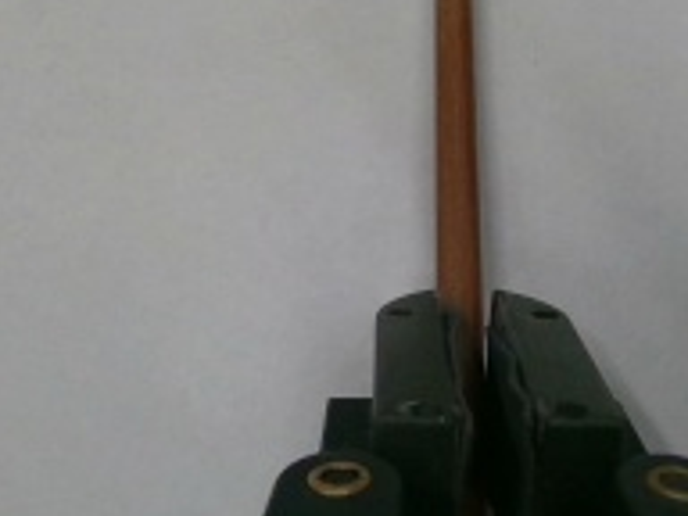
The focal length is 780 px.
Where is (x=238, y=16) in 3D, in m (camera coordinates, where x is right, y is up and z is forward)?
(-0.018, 0.042, 0.139)

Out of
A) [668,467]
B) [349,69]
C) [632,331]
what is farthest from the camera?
[349,69]

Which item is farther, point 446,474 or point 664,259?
point 664,259

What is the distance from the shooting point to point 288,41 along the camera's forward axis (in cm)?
13.6

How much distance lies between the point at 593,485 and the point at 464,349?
2.5 cm

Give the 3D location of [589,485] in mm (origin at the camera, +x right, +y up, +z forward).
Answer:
(23, -21, 71)

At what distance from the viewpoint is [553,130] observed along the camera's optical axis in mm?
124

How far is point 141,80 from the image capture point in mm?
136

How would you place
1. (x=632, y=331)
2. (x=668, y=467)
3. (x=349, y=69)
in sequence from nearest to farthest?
(x=668, y=467), (x=632, y=331), (x=349, y=69)

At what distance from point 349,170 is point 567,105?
0.04 metres

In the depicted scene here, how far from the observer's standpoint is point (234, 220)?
125 mm

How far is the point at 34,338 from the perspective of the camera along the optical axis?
121mm

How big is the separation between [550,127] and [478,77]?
0.01 metres

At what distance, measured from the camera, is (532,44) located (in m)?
0.13

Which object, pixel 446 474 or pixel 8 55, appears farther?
pixel 8 55

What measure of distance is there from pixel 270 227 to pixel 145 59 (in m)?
0.04

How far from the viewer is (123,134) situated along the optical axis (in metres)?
0.13

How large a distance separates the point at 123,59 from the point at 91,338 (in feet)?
0.16

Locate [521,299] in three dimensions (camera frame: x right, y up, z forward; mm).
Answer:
(23, -5, 99)

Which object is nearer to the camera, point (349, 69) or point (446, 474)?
point (446, 474)

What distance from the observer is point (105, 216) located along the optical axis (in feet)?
0.42

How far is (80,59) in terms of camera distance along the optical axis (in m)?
0.14

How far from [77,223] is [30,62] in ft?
0.11
